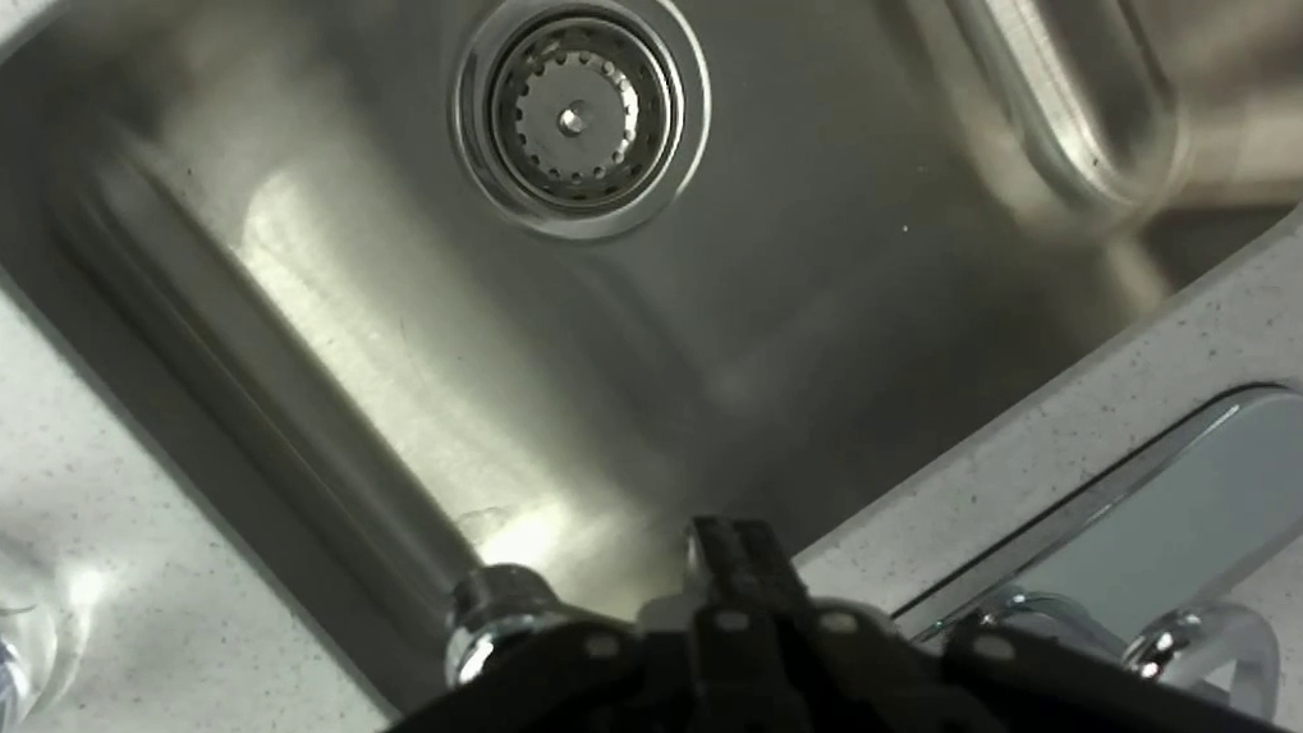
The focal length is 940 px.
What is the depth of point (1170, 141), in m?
0.401
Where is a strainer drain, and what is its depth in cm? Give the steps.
Location: (579, 110)
Edges: (489, 113), (671, 113)
Size in the image = 671 − 489 = 182 px
Physical size ≈ 8.4 cm
Distance = focal length × physical size ÷ size in the image = 940 × 8.4 ÷ 182 = 43.4 cm
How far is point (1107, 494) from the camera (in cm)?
32.6
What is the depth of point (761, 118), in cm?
43.1
